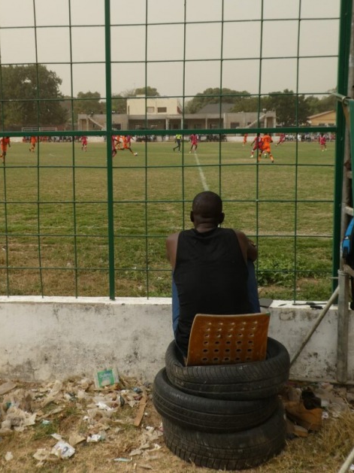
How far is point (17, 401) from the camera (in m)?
4.531
